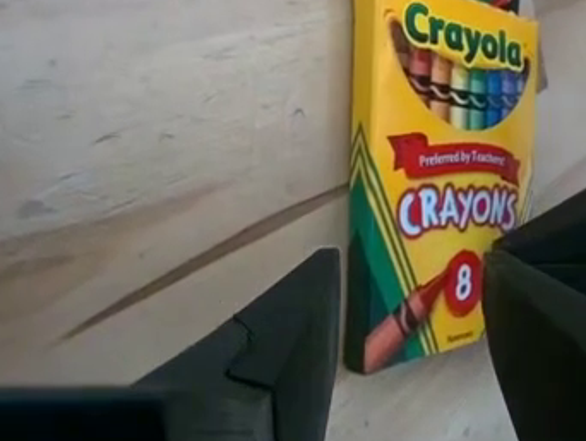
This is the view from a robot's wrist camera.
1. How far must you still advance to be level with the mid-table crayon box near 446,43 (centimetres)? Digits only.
5.3
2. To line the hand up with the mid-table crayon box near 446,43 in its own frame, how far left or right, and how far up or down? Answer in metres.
0.012 to the right; 0.038 up
